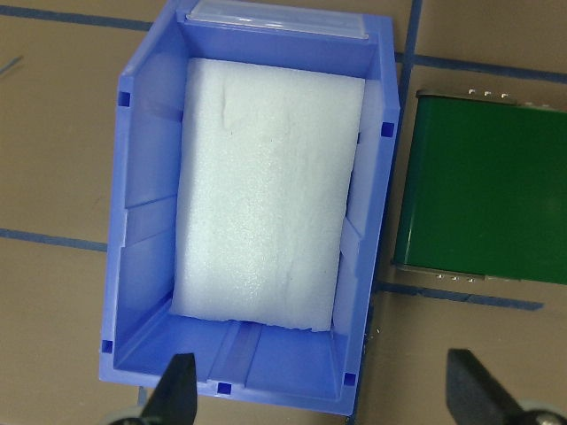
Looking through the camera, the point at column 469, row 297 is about 446 millimeters away.
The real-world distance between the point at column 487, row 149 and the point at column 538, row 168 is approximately 49 millimeters.
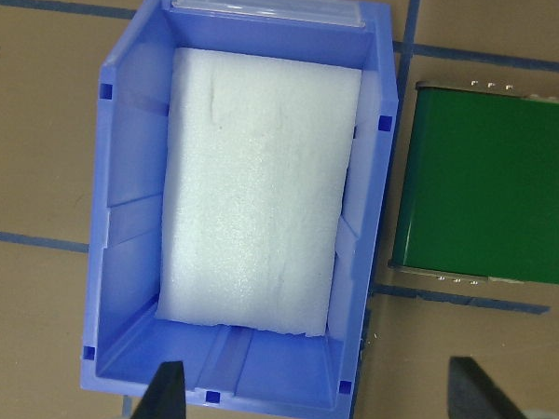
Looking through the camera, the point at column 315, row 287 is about 419 millimeters away.
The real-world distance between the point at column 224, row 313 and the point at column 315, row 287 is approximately 94 millimeters.
